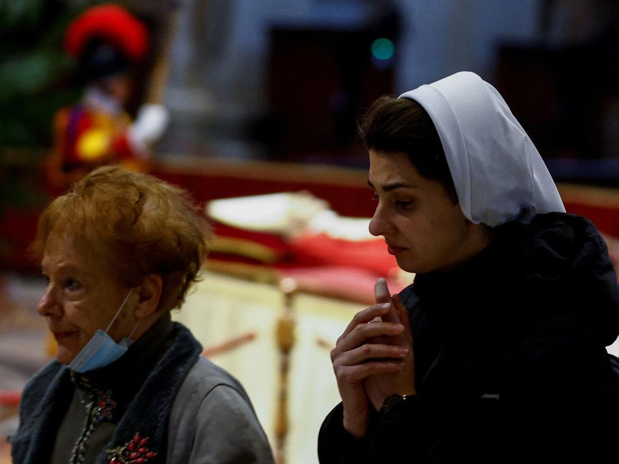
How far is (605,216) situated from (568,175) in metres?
6.31

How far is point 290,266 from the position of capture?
9875 mm

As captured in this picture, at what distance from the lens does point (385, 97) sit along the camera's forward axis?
11.0 ft

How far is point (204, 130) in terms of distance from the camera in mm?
23842

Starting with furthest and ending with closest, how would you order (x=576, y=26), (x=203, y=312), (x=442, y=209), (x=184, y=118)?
1. (x=576, y=26)
2. (x=184, y=118)
3. (x=203, y=312)
4. (x=442, y=209)

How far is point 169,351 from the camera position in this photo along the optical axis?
3.80 metres

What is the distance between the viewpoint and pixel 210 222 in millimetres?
11116

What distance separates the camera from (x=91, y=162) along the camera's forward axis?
12131 mm

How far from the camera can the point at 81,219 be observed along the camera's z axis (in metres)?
3.66

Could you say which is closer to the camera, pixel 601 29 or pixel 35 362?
pixel 35 362

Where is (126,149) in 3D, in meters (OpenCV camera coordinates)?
(-1.17, -0.53, 12.24)

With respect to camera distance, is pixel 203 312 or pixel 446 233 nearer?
pixel 446 233

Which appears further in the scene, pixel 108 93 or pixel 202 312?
pixel 108 93

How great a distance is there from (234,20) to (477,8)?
4.08 m

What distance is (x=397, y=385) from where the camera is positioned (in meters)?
3.29

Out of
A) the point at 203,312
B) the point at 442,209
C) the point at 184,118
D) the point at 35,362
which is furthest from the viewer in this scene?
the point at 184,118

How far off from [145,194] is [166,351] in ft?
1.10

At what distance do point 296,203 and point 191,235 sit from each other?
741 cm

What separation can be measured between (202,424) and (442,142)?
2.63 feet

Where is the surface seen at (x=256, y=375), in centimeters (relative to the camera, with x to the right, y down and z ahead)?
(-26, 69, 912)

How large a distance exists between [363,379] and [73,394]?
845 millimetres

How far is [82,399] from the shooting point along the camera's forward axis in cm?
388

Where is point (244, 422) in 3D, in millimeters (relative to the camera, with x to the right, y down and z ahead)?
(-123, 360, 3597)
